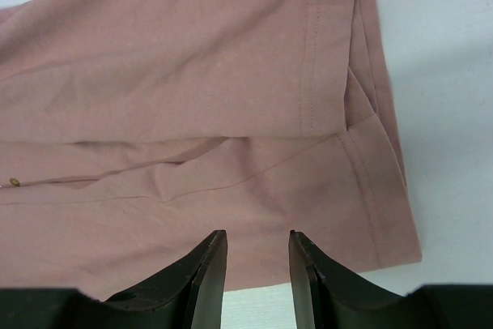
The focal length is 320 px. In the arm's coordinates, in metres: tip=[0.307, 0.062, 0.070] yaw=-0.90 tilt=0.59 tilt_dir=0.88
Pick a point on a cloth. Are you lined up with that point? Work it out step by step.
Cloth: pixel (164, 121)
Where the gripper would land: (272, 196)
Gap right in the picture ≈ -0.072 m
Gap up in the picture ≈ 0.049 m
Picture right, in the arm's axes = (cos(yaw), sin(yaw)) = (cos(-0.90), sin(-0.90)) = (0.622, -0.783)
Picture up, in the arm's axes = (-sin(yaw), cos(yaw)) = (0.783, 0.622)
Move = gap right × picture right + gap up × picture up = -0.072 × (0.622, -0.783) + 0.049 × (0.783, 0.622) = (-0.006, 0.087) m
New position = tip + move = (0.307, 0.062) + (-0.006, 0.087) = (0.301, 0.149) m
Length of the move = √((-0.006)² + 0.087²) = 0.087 m
Lined up (within 0.02 m)? 0.087 ≥ 0.02, so no
